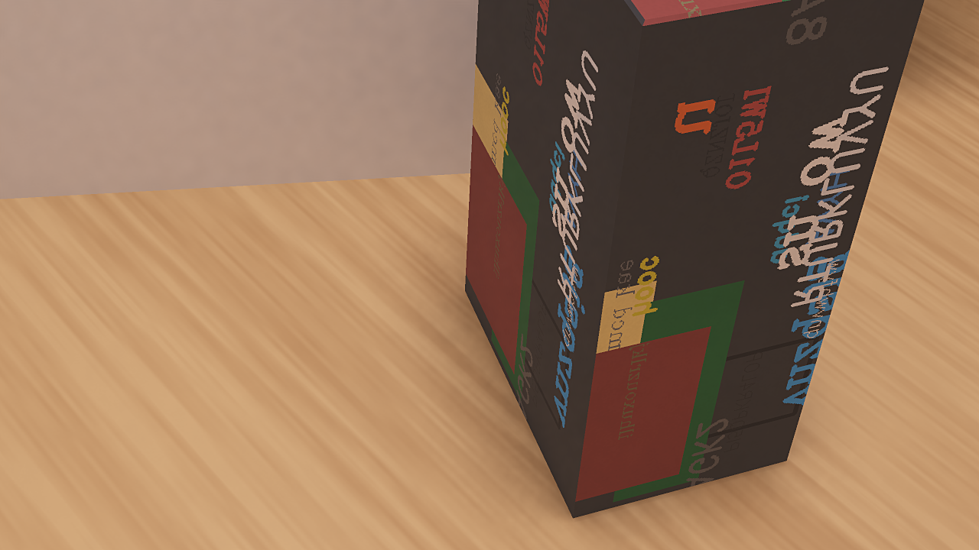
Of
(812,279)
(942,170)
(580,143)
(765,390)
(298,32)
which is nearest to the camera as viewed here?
(580,143)

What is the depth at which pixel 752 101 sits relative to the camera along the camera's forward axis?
12.41 inches

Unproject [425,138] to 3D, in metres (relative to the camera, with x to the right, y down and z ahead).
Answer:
(-0.021, -0.045, 0.492)

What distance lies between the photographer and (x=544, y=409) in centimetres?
40.8

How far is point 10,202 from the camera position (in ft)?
1.590

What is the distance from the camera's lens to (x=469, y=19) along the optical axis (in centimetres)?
46.1

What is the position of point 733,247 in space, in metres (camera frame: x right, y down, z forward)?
(0.057, -0.006, 0.347)

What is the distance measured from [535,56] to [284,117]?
0.477ft

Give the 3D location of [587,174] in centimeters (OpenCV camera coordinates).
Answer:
(2.2, -2.3, 33.7)

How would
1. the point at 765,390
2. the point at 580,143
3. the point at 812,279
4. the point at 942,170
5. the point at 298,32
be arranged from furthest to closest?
the point at 942,170 > the point at 298,32 > the point at 765,390 > the point at 812,279 > the point at 580,143

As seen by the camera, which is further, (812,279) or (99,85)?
(99,85)

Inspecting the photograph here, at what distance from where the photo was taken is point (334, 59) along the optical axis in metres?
0.464

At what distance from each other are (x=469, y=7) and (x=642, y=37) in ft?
0.568

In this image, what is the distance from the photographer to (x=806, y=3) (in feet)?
0.986

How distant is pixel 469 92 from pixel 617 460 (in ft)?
0.479

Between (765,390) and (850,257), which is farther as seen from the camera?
(850,257)

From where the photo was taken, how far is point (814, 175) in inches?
13.34

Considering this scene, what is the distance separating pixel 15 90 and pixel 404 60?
120 millimetres

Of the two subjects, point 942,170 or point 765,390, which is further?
point 942,170

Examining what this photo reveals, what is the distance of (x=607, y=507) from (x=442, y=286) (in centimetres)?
9.7

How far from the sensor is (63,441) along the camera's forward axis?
0.416 meters

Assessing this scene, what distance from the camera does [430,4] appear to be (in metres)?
0.455

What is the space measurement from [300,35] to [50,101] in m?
0.081
